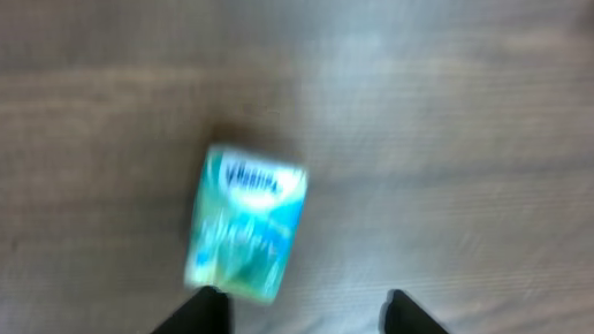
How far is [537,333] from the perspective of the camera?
240mm

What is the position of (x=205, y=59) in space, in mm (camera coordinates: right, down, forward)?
(-49, -58, 203)

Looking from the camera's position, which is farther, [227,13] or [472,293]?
[472,293]

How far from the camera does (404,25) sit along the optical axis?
0.657 feet

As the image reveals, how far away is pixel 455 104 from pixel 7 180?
10.16 inches

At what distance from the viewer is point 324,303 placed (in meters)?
0.233

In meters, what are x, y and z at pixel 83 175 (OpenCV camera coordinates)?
(-0.122, 0.005, 0.214)

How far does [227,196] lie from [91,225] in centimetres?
9.3

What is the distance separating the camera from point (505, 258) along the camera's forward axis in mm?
228

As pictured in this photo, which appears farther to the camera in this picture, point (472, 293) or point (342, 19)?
point (472, 293)

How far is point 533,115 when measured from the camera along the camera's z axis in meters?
0.211

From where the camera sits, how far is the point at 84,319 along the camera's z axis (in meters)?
0.232

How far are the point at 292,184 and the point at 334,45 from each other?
3.10 inches

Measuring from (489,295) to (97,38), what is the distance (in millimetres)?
276

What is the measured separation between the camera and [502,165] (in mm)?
216

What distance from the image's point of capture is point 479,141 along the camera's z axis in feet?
0.700

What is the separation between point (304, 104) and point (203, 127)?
0.190ft

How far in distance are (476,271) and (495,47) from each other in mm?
133

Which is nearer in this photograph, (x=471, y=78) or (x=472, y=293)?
(x=471, y=78)

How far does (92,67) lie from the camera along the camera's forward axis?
203mm

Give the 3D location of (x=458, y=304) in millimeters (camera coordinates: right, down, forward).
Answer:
(103, 88, 234)
